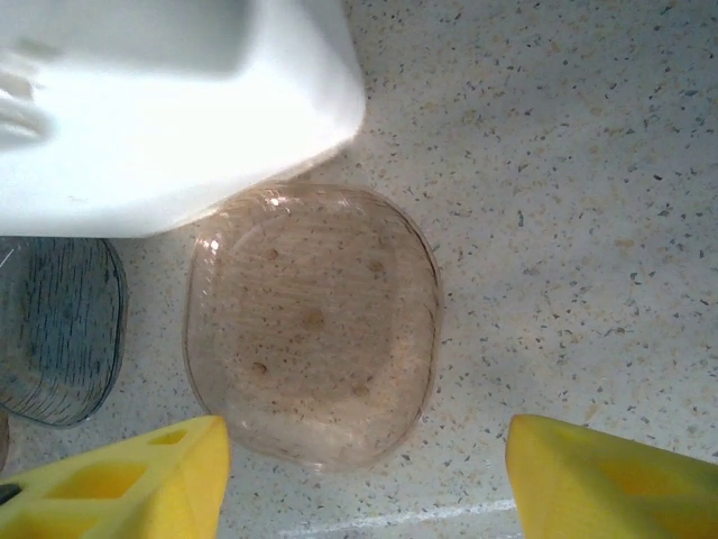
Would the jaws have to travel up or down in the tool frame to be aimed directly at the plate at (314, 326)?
Go down.
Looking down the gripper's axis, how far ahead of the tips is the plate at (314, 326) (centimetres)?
About 13.7 cm.
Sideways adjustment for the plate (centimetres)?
Maybe 2.7 cm left.
